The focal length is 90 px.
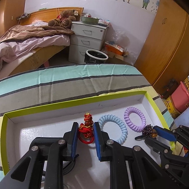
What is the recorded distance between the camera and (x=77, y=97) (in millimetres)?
168

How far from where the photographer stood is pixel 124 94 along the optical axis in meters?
0.161

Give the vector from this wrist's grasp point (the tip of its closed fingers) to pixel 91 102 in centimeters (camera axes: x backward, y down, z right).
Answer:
(-1.2, -3.3, 0.6)

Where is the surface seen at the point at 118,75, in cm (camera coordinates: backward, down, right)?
(-25.1, -5.6, 7.1)

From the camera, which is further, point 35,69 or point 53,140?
point 35,69

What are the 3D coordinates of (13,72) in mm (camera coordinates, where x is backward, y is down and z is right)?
(-380, -155, -507)

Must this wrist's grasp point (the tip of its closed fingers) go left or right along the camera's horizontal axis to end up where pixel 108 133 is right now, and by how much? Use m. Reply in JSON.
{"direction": "right", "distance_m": 0.035}

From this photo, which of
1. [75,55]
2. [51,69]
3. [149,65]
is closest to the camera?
[51,69]

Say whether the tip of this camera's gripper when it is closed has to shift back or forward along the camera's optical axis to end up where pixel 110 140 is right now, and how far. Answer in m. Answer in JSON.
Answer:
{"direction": "back", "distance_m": 0.048}

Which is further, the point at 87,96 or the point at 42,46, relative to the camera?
the point at 42,46

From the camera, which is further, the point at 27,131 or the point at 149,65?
the point at 149,65

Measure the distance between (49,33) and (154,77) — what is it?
1.122 m

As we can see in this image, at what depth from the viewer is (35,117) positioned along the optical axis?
0.359 feet

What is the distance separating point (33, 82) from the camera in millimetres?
162

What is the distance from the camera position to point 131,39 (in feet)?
3.728

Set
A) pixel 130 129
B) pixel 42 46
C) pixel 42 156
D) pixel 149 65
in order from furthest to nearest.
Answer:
1. pixel 149 65
2. pixel 42 46
3. pixel 130 129
4. pixel 42 156

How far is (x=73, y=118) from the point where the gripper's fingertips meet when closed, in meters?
0.025

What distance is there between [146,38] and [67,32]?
116.1 cm

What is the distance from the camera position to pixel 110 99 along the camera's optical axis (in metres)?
0.154

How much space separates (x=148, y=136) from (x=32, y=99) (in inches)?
8.76

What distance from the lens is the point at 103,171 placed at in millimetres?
90

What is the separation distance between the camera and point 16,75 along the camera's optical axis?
0.157 metres

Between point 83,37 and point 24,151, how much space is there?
1.103m

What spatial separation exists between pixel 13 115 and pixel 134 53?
1624 millimetres

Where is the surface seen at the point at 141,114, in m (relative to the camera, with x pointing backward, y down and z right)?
(-0.169, 0.040, 0.100)

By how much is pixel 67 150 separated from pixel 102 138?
0.038 m

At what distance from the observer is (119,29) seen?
105.7 centimetres
